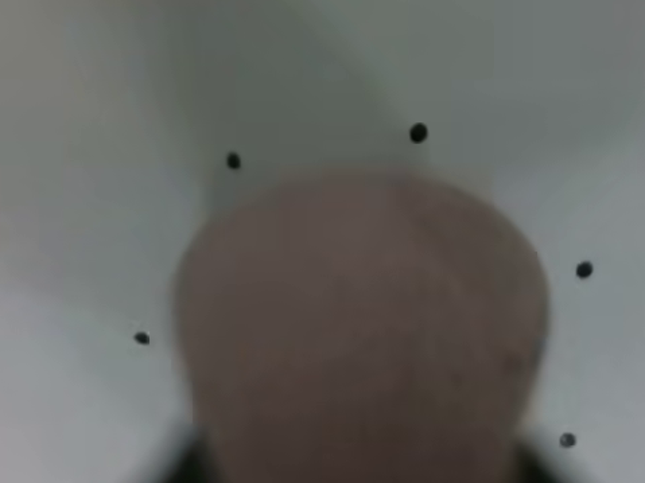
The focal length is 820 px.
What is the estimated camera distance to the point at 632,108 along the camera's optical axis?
0.412ft

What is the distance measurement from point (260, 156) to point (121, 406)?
48 millimetres

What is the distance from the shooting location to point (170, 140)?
0.128m

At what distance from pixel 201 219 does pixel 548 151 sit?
0.181 ft

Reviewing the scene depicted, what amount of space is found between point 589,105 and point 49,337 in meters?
0.093

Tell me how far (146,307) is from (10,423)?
3.1cm

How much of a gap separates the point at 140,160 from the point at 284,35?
3.0cm

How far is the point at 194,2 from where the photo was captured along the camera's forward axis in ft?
0.404

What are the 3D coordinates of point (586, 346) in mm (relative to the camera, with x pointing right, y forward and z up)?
(43, 134, -17)

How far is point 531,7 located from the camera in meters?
0.123

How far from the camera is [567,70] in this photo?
124 mm

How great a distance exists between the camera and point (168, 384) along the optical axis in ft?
0.446

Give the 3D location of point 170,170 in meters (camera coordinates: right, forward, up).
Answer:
(-0.024, 0.129, 0.011)

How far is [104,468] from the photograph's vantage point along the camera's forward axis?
14.0cm

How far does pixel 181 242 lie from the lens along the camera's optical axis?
0.131 metres

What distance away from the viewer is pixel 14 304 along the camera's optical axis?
0.134 meters

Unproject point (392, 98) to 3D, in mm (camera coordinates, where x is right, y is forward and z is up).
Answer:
(11, 126, 22)

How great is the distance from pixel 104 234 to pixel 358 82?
0.154ft
